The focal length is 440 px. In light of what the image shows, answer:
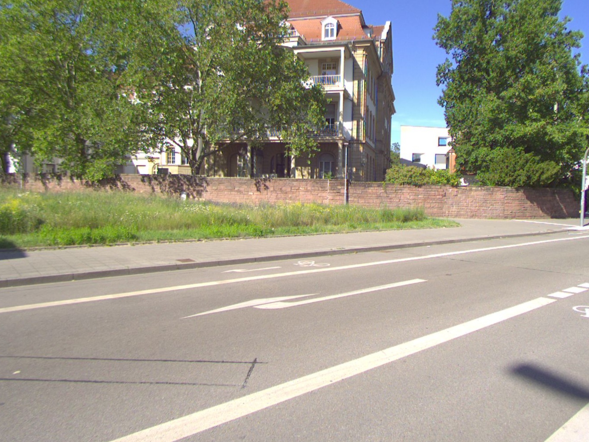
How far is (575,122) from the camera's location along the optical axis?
32197 millimetres

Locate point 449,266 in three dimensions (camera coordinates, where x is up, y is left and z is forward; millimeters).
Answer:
(-1001, -3579, 10146)

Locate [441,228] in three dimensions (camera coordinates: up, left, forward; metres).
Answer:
(-0.32, -6.60, 19.59)

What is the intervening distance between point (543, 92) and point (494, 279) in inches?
1078

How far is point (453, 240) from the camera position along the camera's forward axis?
637 inches

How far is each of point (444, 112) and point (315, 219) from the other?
26682 millimetres

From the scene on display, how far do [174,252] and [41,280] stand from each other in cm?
320

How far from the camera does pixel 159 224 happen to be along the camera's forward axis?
46.1 feet

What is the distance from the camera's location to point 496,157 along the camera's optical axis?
32567mm

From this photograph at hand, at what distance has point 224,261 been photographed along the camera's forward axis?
1011 centimetres

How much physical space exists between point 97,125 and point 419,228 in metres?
21.5

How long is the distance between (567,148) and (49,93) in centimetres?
3867

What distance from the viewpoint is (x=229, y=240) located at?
42.7 ft

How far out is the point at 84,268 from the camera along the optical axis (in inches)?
334

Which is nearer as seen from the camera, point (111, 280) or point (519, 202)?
point (111, 280)

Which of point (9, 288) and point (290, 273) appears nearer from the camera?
point (9, 288)

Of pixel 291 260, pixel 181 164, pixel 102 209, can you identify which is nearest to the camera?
pixel 291 260

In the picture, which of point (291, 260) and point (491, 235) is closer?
point (291, 260)

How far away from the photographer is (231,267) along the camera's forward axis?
9.62 metres

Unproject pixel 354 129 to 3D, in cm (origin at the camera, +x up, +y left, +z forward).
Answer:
(842, -579, 4177)

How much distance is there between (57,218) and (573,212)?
3790 centimetres

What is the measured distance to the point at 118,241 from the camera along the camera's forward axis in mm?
11571

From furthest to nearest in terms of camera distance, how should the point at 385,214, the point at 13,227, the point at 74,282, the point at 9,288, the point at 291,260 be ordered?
the point at 385,214
the point at 13,227
the point at 291,260
the point at 74,282
the point at 9,288
